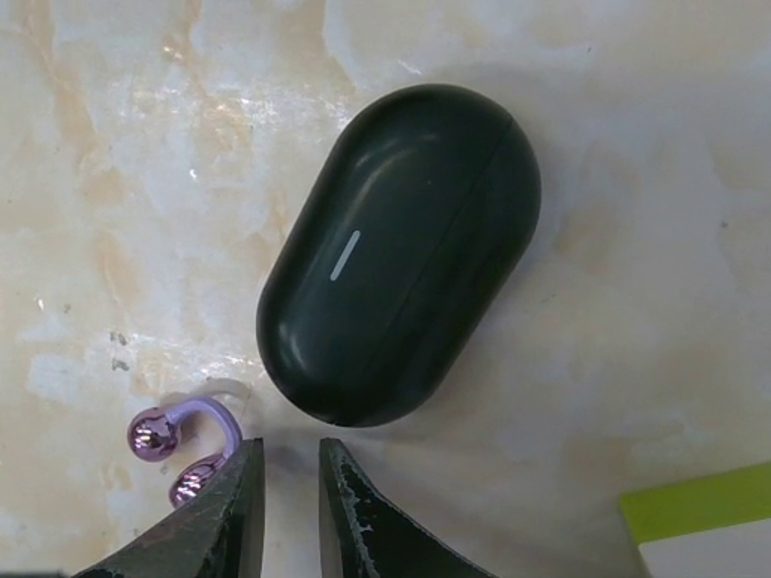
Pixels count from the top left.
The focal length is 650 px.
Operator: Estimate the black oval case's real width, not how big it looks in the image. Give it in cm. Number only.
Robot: 3.8
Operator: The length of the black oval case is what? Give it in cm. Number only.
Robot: 6.5
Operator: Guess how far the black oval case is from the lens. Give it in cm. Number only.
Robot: 11.0
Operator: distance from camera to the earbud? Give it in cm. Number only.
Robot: 15.3
